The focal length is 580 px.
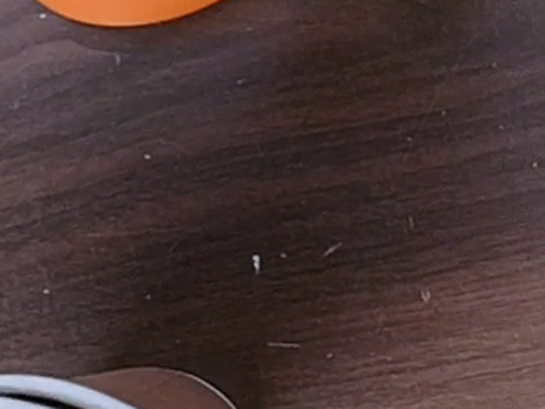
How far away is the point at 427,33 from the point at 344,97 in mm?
37

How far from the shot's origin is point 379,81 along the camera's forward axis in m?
0.184

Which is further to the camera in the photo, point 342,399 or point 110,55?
point 110,55

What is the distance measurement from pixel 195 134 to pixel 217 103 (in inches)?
0.49

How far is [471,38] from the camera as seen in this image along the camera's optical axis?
184mm

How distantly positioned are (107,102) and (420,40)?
10.7 centimetres

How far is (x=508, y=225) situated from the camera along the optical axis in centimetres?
17.5

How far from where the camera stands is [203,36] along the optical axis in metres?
0.191

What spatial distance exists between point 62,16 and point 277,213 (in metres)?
0.106

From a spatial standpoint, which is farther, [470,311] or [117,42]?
[117,42]

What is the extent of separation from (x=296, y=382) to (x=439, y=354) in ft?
0.149

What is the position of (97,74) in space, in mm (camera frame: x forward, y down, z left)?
(193, -45, 60)

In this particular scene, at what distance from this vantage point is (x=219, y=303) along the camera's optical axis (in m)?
0.179

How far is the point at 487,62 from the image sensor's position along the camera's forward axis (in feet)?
0.599

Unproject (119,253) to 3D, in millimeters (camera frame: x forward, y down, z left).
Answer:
(184, 16, 49)

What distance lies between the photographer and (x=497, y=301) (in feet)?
0.567

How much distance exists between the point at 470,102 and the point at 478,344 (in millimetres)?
78

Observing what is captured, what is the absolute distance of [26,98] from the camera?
19.4cm

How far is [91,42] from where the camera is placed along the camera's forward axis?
0.638 feet

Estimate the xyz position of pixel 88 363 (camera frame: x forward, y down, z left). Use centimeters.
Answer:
(18.0, 5.2, 6.1)
